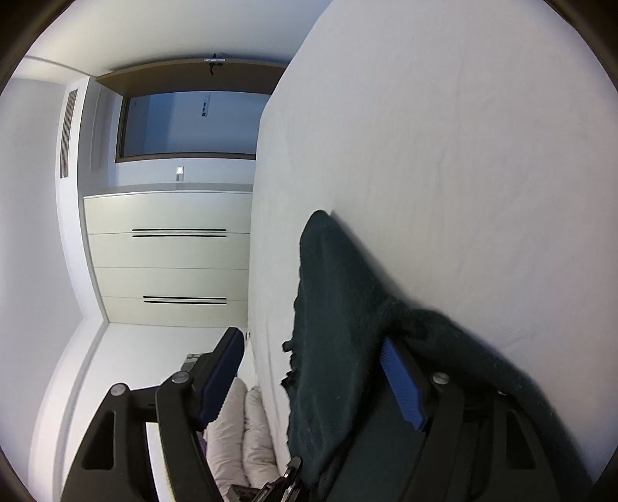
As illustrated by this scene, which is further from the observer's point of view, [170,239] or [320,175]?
[170,239]

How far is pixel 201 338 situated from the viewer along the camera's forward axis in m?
2.49

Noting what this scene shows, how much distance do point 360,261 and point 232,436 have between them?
36.88 inches

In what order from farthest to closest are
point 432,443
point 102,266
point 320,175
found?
point 102,266
point 320,175
point 432,443

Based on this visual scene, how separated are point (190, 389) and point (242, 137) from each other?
11.197 feet

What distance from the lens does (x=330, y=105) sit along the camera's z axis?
0.23 m

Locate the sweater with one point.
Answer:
(336,309)

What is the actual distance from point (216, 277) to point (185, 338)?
2.739 feet

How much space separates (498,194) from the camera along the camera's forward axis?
0.07 meters

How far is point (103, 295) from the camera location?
2079 mm

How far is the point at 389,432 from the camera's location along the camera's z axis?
0.12 meters

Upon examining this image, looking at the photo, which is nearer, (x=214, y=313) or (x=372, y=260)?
(x=372, y=260)

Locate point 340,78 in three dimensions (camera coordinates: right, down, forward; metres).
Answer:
(0.034, -0.209, 0.203)

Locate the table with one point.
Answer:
(464, 135)

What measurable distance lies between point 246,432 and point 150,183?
2.71 meters

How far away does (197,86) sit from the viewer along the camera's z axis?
1.85 m

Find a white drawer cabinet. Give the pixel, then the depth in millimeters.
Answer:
[165, 263], 2206 millimeters

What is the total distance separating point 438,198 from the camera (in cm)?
10.4

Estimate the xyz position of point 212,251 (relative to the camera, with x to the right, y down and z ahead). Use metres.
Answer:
(-0.982, -0.174, 2.302)

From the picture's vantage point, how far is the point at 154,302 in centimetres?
232.5
